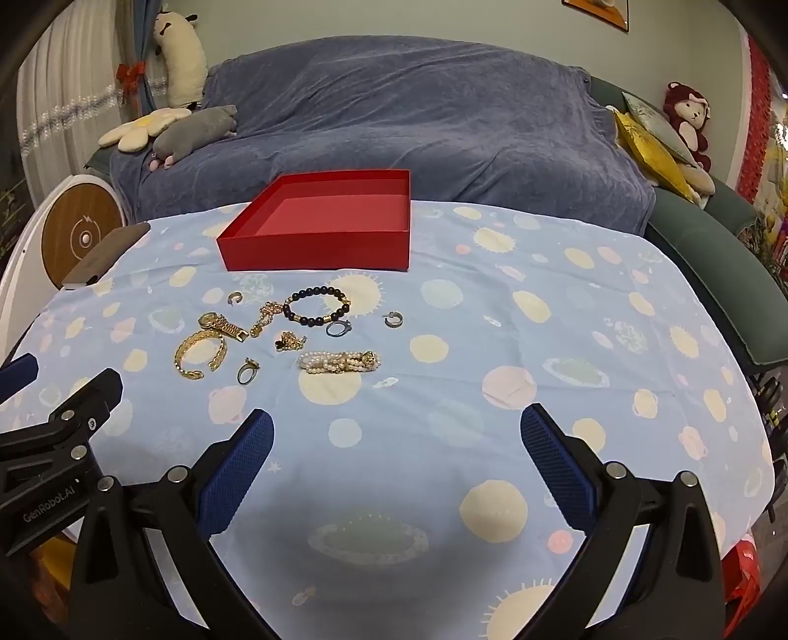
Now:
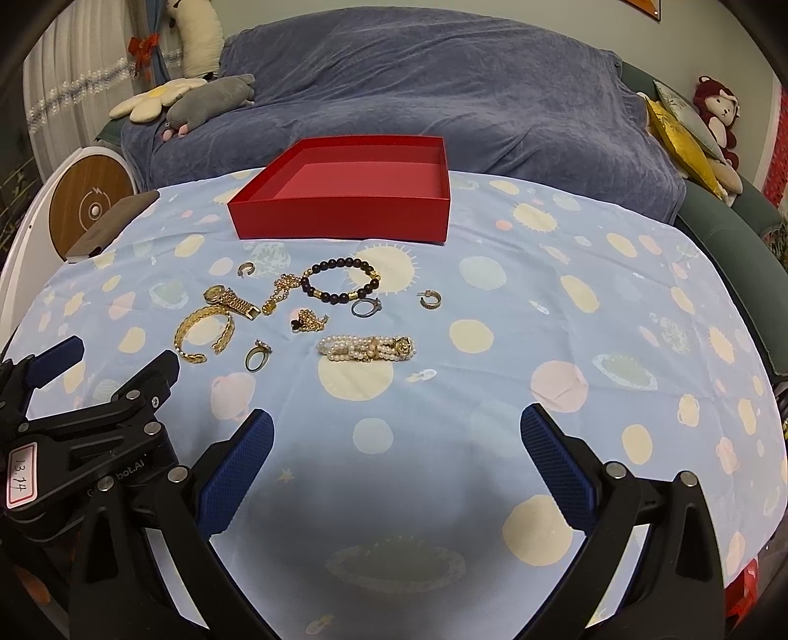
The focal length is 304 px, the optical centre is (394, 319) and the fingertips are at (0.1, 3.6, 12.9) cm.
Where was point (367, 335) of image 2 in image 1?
[339, 351]
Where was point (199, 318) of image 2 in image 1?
[196, 340]
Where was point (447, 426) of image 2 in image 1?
[409, 422]
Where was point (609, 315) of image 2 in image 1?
[561, 323]
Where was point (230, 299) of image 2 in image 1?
[222, 324]
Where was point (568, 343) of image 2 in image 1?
[518, 350]
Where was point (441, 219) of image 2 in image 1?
[403, 249]
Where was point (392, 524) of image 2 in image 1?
[363, 504]
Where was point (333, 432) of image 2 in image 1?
[312, 430]
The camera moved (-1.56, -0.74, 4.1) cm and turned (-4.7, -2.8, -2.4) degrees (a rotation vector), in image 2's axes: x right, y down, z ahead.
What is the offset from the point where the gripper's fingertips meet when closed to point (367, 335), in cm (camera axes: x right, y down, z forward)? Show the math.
Same point in image 1: (339, 351)
Lens distortion: too large to triangulate
Estimated depth ≈ 22.7 cm
Right of the camera = (x - centre x) · depth / focal length = (367 - 394) · 22.7 / 304 = -2.0 cm
Down from the camera = (y - centre y) · depth / focal length = (335 - 319) · 22.7 / 304 = 1.2 cm
Offset = (right, down, depth) - fingertips = (-2.0, 1.2, 22.7) - (0.1, 3.6, 12.9) = (-2.1, -2.4, 9.8) cm
If I closed now, would that point be between the fingertips? no
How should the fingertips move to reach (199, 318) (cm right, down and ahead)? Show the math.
Same point in image 1: (196, 340)
Lens distortion: too large to triangulate
Estimated depth ≈ 23.6 cm
Right of the camera ≈ -17.8 cm
Down from the camera ≈ -0.1 cm
Offset = (right, down, depth) - fingertips = (-17.8, -0.1, 23.6) - (0.1, 3.6, 12.9) = (-17.9, -3.7, 10.7) cm
If I closed now, would that point be between the fingertips? no
